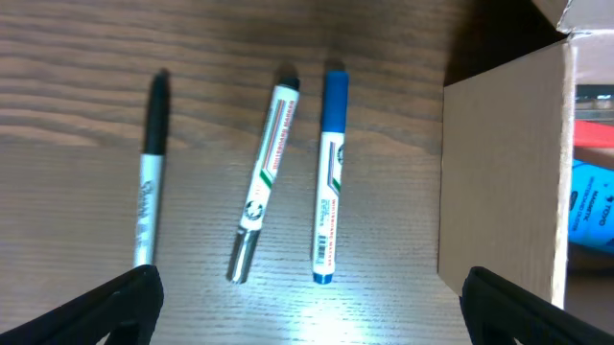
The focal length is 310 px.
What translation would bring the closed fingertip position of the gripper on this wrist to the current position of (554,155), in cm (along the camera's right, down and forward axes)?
(9.4, -4.0, 2.1)

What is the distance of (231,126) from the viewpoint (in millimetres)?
210

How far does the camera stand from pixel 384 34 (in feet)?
0.681

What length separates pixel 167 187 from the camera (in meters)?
0.212

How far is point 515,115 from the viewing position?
0.453 feet

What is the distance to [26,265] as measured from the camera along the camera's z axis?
0.703 feet

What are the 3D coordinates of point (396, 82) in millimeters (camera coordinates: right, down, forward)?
(59, -61, 211)

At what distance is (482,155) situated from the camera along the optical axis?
6.46 inches

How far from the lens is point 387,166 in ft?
0.710

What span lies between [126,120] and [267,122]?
9.6 cm

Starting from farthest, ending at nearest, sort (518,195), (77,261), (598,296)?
(77,261) > (598,296) > (518,195)

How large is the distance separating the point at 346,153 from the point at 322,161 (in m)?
0.023

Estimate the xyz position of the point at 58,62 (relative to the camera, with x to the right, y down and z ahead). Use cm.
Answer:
(-16.4, -7.2, 20.1)

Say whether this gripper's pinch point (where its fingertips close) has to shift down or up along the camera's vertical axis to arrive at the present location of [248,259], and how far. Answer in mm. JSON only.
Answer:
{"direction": "down", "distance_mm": 23}

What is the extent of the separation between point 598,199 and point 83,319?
0.263 m

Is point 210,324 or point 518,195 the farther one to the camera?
point 210,324

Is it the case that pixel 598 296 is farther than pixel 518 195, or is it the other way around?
pixel 598 296

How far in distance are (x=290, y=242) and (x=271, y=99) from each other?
0.100 m

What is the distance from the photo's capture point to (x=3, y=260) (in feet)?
0.700

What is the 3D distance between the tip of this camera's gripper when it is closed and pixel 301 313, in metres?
0.147

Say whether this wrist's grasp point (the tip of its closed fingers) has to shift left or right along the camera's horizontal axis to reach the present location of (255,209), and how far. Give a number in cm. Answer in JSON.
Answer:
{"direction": "left", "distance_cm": 3.3}

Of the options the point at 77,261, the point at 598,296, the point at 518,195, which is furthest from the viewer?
the point at 77,261

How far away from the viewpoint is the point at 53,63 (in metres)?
0.201

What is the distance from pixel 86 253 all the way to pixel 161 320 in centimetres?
7.0

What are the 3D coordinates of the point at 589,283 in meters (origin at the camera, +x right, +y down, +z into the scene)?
(0.191, 0.075, 0.210)

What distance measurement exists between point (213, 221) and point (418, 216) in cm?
14.4
